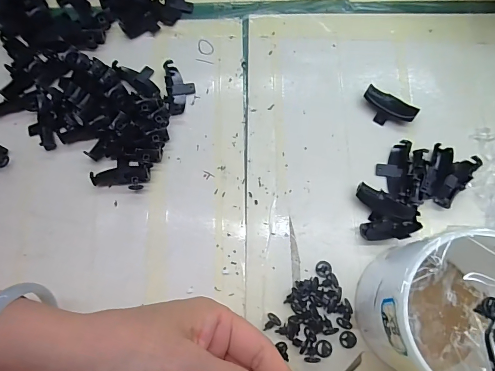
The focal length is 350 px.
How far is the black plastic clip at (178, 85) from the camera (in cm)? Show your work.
Edges: (171, 59), (175, 115)
Real size ≈ 4.4 cm
Size in pixels = √((175 − 171)² + (115 − 59)²) = 56 px
Distance = focal length × real size ÷ size in pixels = 350 × 4.4 ÷ 56 = 27.5 cm
